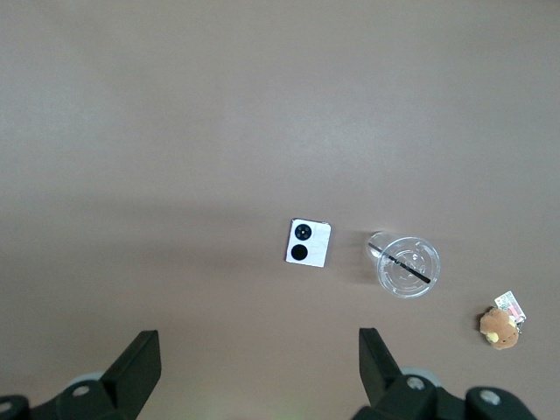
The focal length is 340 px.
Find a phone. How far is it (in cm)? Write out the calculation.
Position in the image: (310, 236)
Edges: (304, 265), (312, 221)
Span in the image = √((312 − 304)² + (265 − 221)²) = 45 px
True span ≈ 8.6 cm
Depth = focal length × true span / span in the image = 340 × 8.6 / 45 = 65.0 cm
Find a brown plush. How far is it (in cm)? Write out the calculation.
Position in the image: (499, 327)
Edges: (487, 339), (511, 319)
Span in the image = √((511 − 487)² + (339 − 319)²) = 31 px
True span ≈ 6.0 cm
Depth = focal length × true span / span in the image = 340 × 6.0 / 31 = 65.8 cm
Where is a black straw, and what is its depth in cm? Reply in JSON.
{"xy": [421, 276], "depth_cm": 51.0}
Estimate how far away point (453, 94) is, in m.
0.619
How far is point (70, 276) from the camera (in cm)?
65.7
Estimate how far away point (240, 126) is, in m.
0.624
